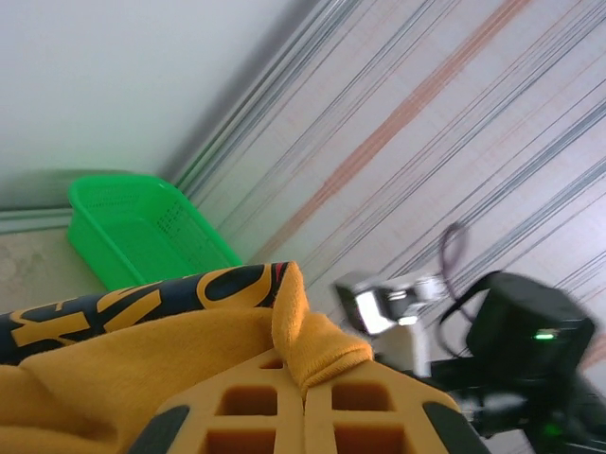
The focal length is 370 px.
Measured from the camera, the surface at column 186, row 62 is 0.671 m away.
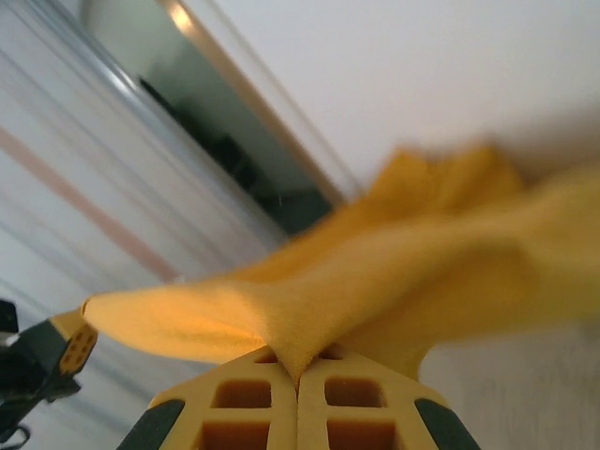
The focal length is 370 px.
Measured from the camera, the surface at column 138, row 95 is 0.799 m away.
